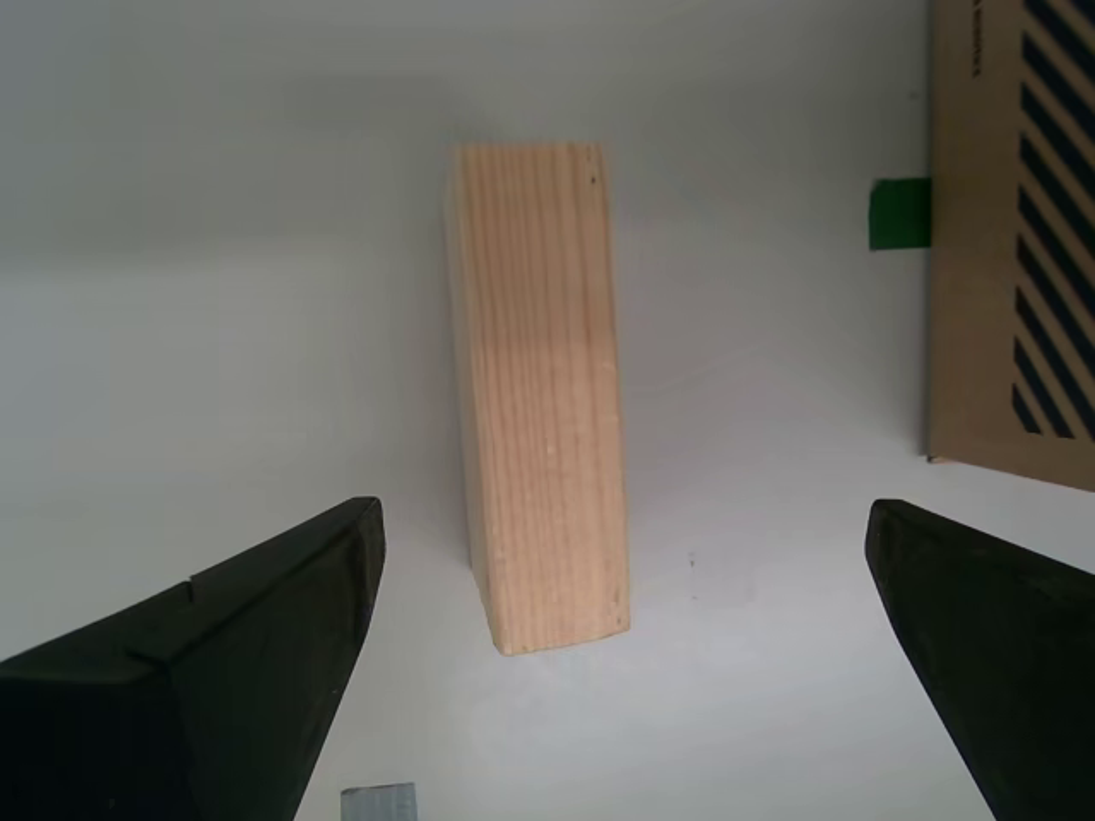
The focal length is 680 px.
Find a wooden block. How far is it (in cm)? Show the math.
Pixel: (531, 247)
Endpoints: (523, 146), (553, 647)
Apparent span = √((553 - 523)² + (647 - 146)²) = 502 px
Physical span ≈ 12.3 cm
Depth = focal length × physical span / apparent span = 680 × 12.3 / 502 = 16.7 cm
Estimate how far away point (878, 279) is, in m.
0.251
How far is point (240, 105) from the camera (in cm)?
20.4
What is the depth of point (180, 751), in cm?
6.0
